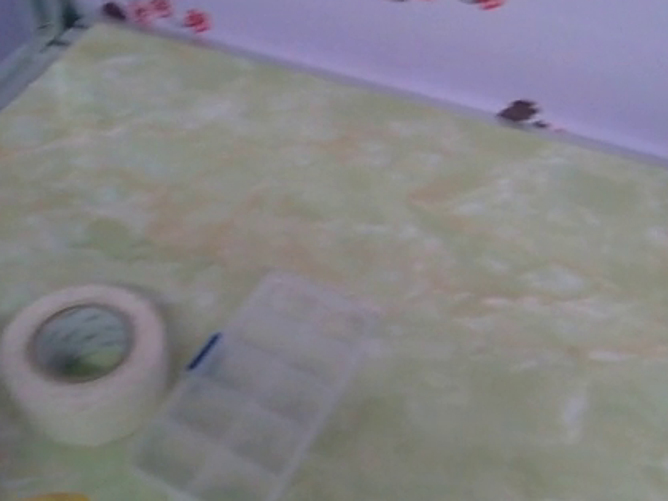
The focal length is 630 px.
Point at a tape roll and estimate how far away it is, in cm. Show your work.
Location: (83, 357)
Endpoints: (54, 293), (124, 434)
Span in the image = sqrt((124 - 54)^2 + (434 - 293)^2) = 157 px
True span ≈ 7.2 cm
Depth = focal length * true span / span in the image = 630 * 7.2 / 157 = 28.9 cm
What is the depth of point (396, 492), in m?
0.292
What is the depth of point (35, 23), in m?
0.509
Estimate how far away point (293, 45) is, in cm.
52.4
